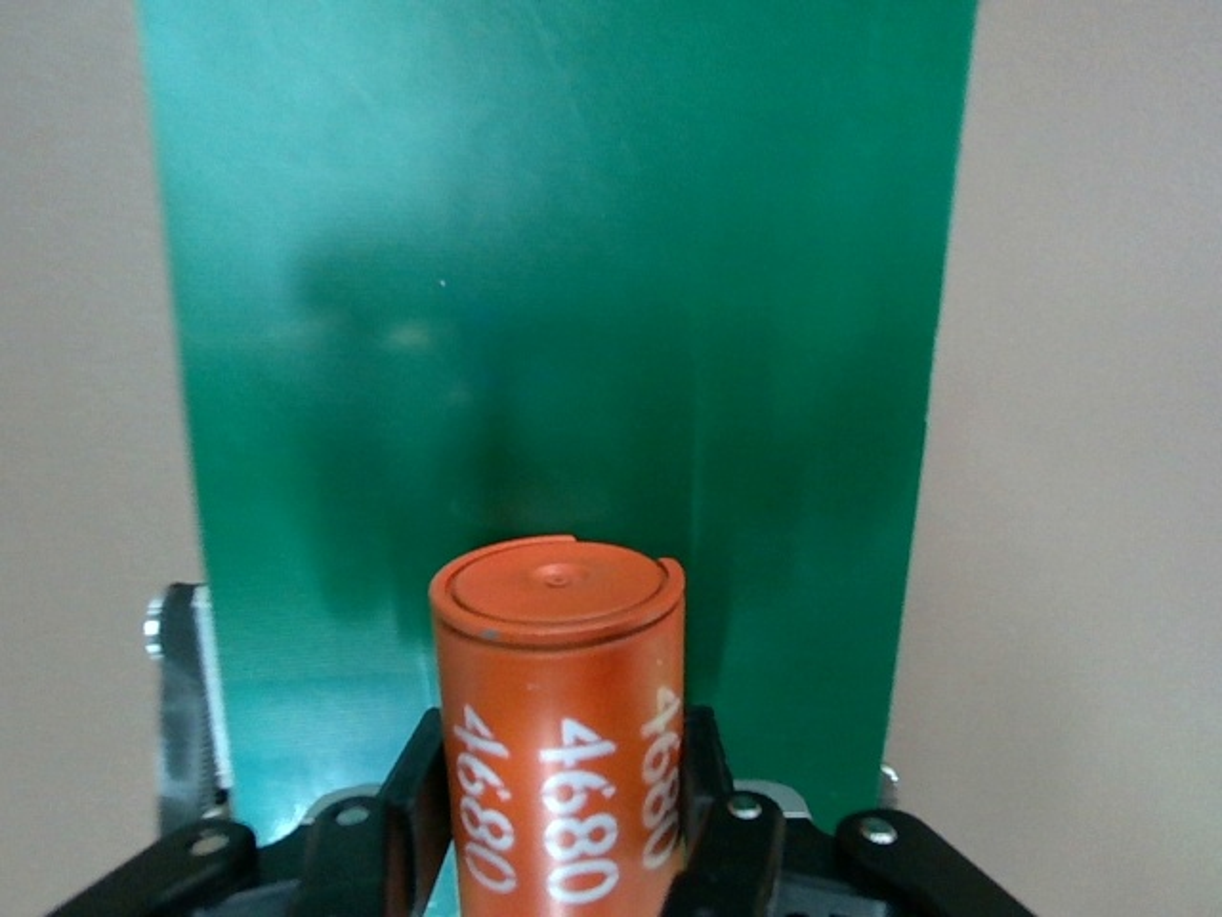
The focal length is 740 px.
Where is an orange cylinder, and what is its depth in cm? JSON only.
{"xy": [558, 629], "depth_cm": 11.4}
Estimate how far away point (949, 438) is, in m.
0.233
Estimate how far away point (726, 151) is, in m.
0.139
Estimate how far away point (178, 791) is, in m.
0.177
